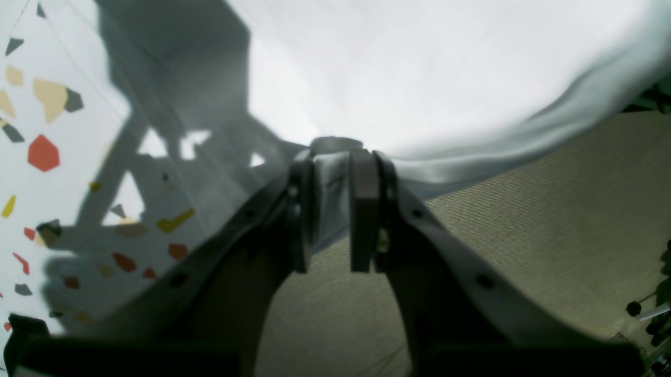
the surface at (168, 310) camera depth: 2 inches
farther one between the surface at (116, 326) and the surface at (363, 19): The surface at (363, 19)
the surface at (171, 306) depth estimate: 2 inches
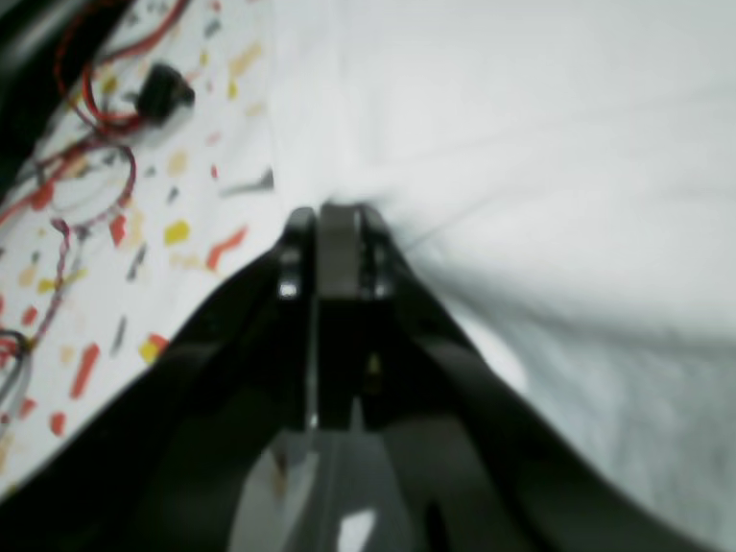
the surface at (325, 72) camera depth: 8 inches
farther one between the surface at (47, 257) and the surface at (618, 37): The surface at (47, 257)
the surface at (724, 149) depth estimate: 5 inches
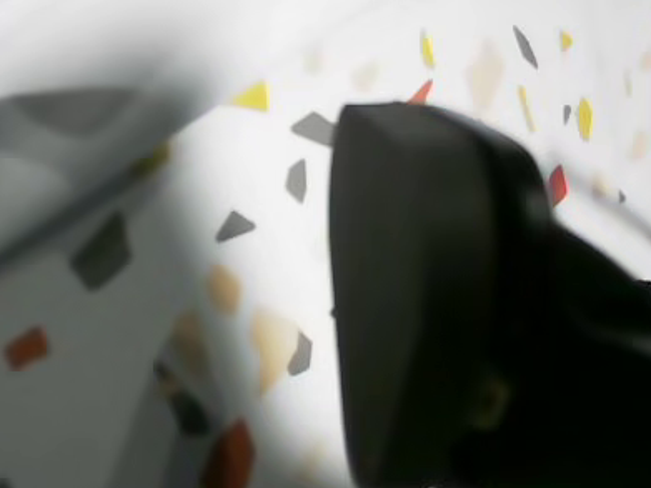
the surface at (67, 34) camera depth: 5 inches
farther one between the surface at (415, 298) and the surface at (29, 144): The surface at (29, 144)
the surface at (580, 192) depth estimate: 10 inches
